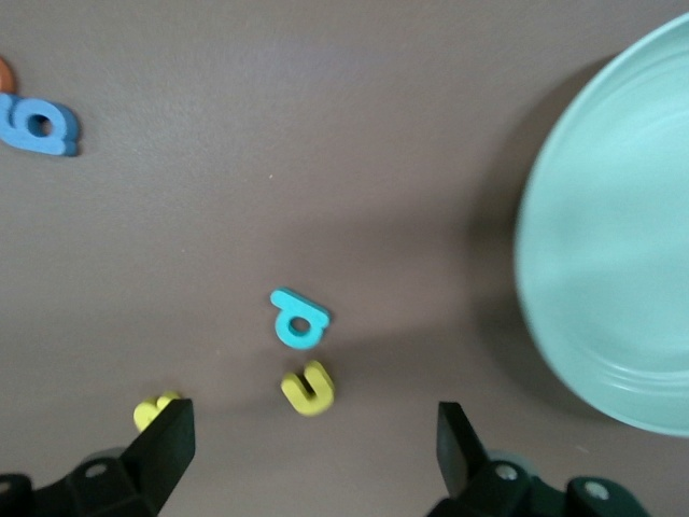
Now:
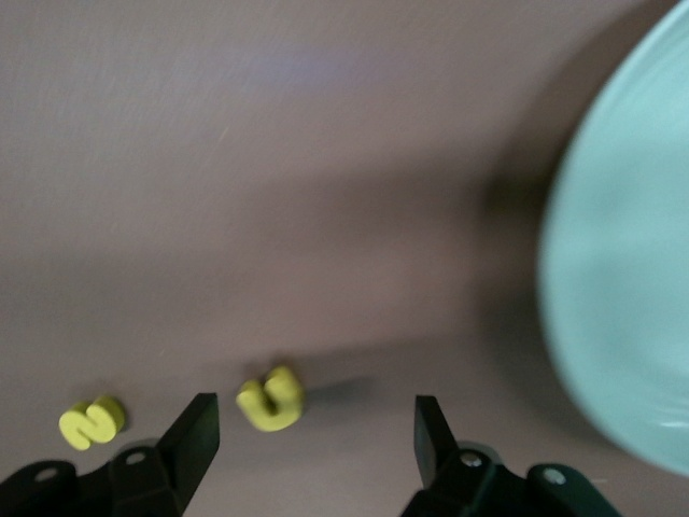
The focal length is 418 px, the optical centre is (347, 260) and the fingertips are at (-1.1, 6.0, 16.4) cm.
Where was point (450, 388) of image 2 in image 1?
[453, 374]
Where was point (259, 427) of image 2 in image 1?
[301, 410]
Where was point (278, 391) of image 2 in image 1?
[315, 378]
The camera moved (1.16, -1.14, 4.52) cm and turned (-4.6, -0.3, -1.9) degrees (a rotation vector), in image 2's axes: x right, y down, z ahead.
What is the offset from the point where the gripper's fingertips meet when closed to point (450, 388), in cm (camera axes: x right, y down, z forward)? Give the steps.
In image 1: (453, 374)
Lens distortion: small
Corrected for the turn = (453, 374) rotated by (4.6, 0.3, 1.9) degrees = (450, 342)
Shift in y = 342 − 388 = -46 px
Pixels from centre = 342 − 260 = 82 px
Depth = (focal length × move down − pixels from centre × move ahead) / shift = (418 × (-1.14) − 82 × 4.52) / (-46) = (-476.52 − 370.64) / (-46) = -847.16 / (-46) = 18.4 cm
Right of the camera = (x − centre x) × depth / focal length = (450 − 347) × 18.4 / 418 = 4.5 cm
Down from the camera = (y − centre y) × depth / focal length = (388 − 260) × 18.4 / 418 = 5.6 cm
From the fingertips = (right, down, depth) − fingertips = (4.5, 5.6, 18.4) − (-1.1, 6.0, 16.4) = (5.6, -0.4, 2.0) cm
Between the fingers? no
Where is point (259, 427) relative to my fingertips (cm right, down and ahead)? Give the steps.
In image 1: (301, 410)
Lens distortion: small
Corrected for the turn = (301, 410) rotated by (4.6, 0.3, 1.9) degrees = (300, 372)
Shift in y = 372 − 427 = -55 px
Pixels from centre = 372 − 260 = 112 px
Depth = (focal length × move down − pixels from centre × move ahead) / shift = (418 × (-1.14) − 112 × 4.52) / (-55) = (-476.52 − 506.24) / (-55) = -982.76 / (-55) = 17.9 cm
Right of the camera = (x − centre x) × depth / focal length = (259 − 347) × 17.9 / 418 = -3.8 cm
Down from the camera = (y − centre y) × depth / focal length = (427 − 260) × 17.9 / 418 = 7.2 cm
From the fingertips = (right, down, depth) − fingertips = (-3.8, 7.2, 17.9) − (-1.1, 6.0, 16.4) = (-2.7, 1.2, 1.5) cm
Between the fingers? maybe
